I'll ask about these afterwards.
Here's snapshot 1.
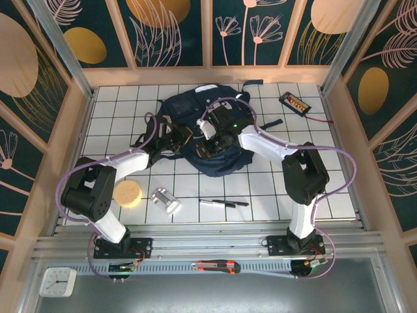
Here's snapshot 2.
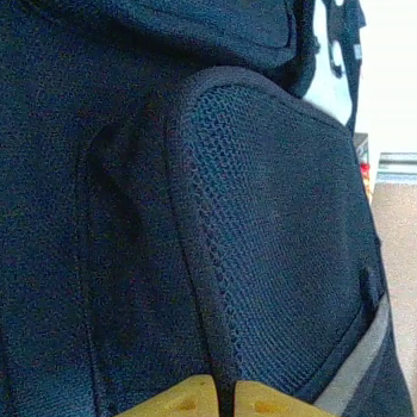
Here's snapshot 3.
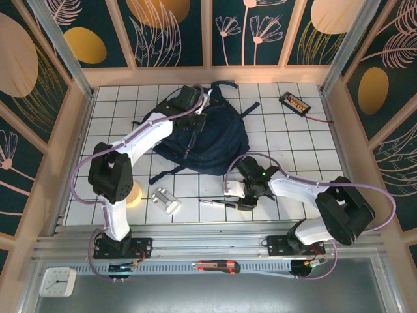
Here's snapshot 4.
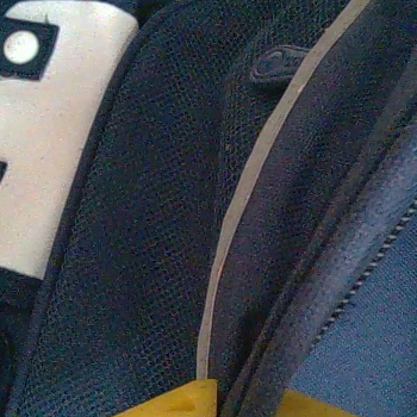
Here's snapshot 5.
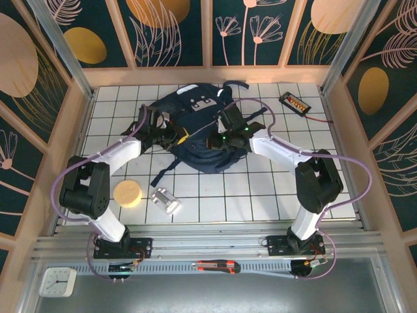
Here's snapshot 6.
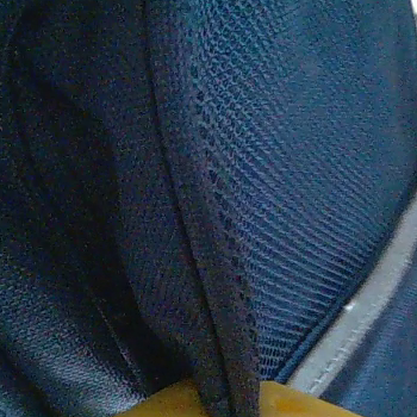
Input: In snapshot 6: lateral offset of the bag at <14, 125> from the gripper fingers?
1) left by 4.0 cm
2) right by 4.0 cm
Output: 1)
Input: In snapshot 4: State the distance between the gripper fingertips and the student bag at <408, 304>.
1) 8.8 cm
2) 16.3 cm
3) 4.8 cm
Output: 1)
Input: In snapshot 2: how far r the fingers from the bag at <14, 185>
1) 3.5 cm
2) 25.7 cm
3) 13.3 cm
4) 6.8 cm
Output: 4)
